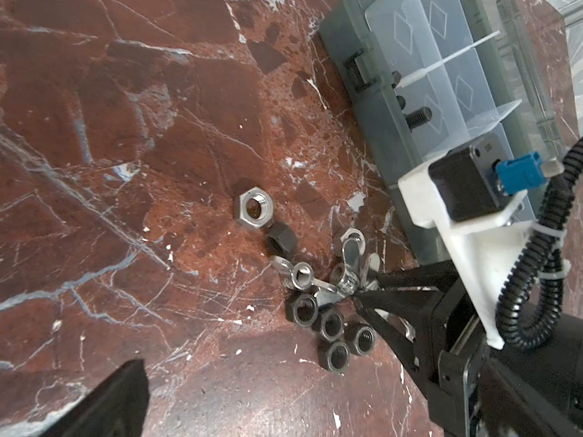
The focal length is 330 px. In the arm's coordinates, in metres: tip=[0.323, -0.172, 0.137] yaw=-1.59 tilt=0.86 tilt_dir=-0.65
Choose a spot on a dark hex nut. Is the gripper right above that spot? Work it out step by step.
Dark hex nut: pixel (281, 237)
Going straight down, the gripper lands at: (191, 321)
Offset right in the image ≈ 0.048 m
Offset up in the image ≈ 0.048 m
Image right, in the arm's axes = (cos(yaw), sin(yaw)) = (cos(-1.59), sin(-1.59)) = (-0.019, -1.000)
Image up, in the arm's axes = (-sin(yaw), cos(yaw)) = (1.000, -0.019)
Move = offset right × image right + offset up × image up = 0.048 × (-0.019, -1.000) + 0.048 × (1.000, -0.019) = (0.047, -0.049) m
Goal = tip + move = (0.323, -0.172) + (0.047, -0.049) = (0.370, -0.221) m
Distance to move = √(0.047² + (-0.049)²) = 0.068 m
Lined up (within 0.02 m)? 0.068 ≥ 0.02, so no
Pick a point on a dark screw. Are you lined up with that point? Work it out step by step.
Dark screw: pixel (417, 117)
Going straight down, the gripper lands at: (191, 321)
Offset right in the image ≈ 0.178 m
Offset up in the image ≈ 0.152 m
Image right, in the arm's axes = (cos(yaw), sin(yaw)) = (cos(-1.59), sin(-1.59)) = (-0.019, -1.000)
Image up, in the arm's axes = (-sin(yaw), cos(yaw)) = (1.000, -0.019)
Move = offset right × image right + offset up × image up = 0.178 × (-0.019, -1.000) + 0.152 × (1.000, -0.019) = (0.149, -0.181) m
Goal = tip + move = (0.323, -0.172) + (0.149, -0.181) = (0.472, -0.353) m
Distance to move = √(0.149² + (-0.181)²) = 0.234 m
Lined up (within 0.02 m)? 0.234 ≥ 0.02, so no
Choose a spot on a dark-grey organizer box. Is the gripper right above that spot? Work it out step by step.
Dark-grey organizer box: pixel (362, 80)
Going straight down, the gripper lands at: (191, 321)
Offset right in the image ≈ 0.111 m
Offset up in the image ≈ 0.165 m
Image right, in the arm's axes = (cos(yaw), sin(yaw)) = (cos(-1.59), sin(-1.59)) = (-0.019, -1.000)
Image up, in the arm's axes = (-sin(yaw), cos(yaw)) = (1.000, -0.019)
Move = offset right × image right + offset up × image up = 0.111 × (-0.019, -1.000) + 0.165 × (1.000, -0.019) = (0.163, -0.114) m
Goal = tip + move = (0.323, -0.172) + (0.163, -0.114) = (0.486, -0.286) m
Distance to move = √(0.163² + (-0.114)²) = 0.199 m
Lined up (within 0.02 m)? 0.199 ≥ 0.02, so no
